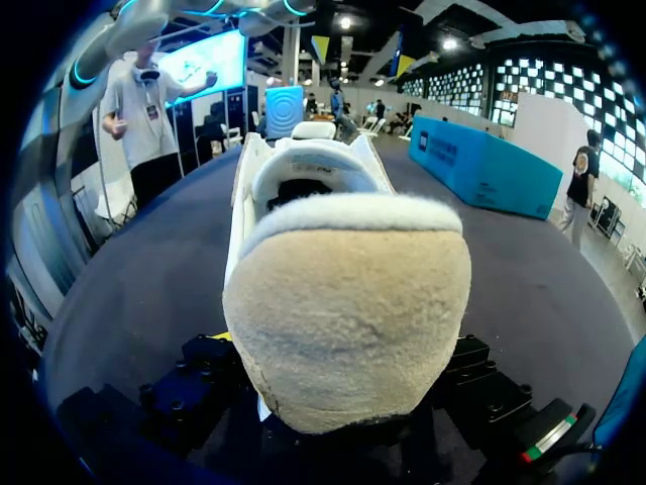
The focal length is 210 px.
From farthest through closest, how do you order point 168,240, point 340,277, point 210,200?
point 210,200 → point 168,240 → point 340,277

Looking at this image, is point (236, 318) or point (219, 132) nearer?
point (236, 318)

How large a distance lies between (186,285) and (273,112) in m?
3.325

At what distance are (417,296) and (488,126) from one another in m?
7.410

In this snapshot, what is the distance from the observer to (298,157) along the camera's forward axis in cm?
8.8

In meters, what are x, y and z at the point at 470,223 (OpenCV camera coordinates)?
(0.202, -0.037, 0.275)

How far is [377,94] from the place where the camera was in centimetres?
482.2

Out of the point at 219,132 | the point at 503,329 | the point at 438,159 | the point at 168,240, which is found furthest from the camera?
the point at 219,132

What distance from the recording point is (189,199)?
0.310m

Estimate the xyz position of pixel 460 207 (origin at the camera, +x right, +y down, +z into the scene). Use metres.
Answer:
(0.213, -0.070, 0.318)

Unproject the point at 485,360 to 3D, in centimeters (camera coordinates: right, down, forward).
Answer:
(6.0, 4.5, 6.2)

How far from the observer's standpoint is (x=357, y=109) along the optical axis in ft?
16.729

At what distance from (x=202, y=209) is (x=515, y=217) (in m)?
0.571

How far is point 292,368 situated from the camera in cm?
4.5

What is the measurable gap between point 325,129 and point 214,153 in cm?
280.0

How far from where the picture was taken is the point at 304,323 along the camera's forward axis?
42mm

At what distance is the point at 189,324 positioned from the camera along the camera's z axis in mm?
128

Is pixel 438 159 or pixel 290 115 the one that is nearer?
pixel 438 159

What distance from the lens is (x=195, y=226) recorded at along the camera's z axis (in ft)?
0.781

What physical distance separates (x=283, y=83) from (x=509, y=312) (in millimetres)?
3634

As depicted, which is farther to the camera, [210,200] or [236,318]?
[210,200]

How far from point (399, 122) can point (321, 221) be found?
648.7 cm

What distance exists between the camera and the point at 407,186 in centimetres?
37.4
